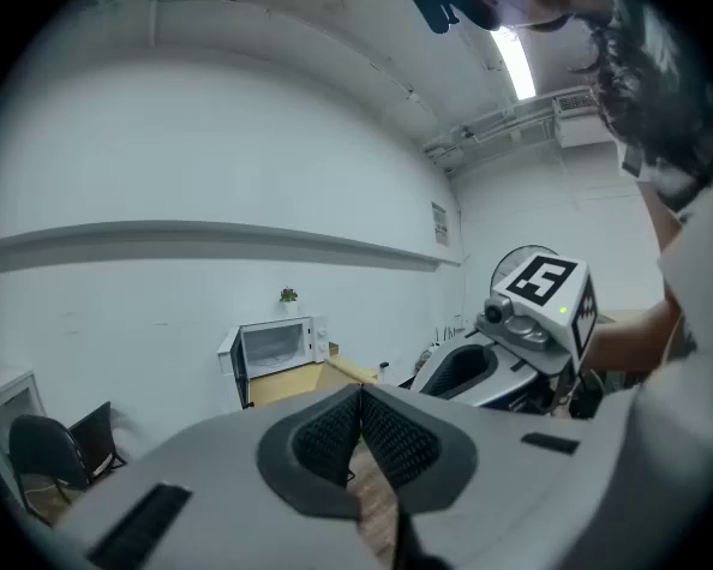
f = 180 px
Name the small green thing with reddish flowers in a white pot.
A potted plant
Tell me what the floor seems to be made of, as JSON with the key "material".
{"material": "wood"}
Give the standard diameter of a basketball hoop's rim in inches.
18 inches
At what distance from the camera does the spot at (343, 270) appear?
Roughly 1.44 meters
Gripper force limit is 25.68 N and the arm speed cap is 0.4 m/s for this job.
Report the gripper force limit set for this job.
The gripper force limit is 25.68 N.
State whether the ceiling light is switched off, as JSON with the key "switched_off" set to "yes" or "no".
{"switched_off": "no"}
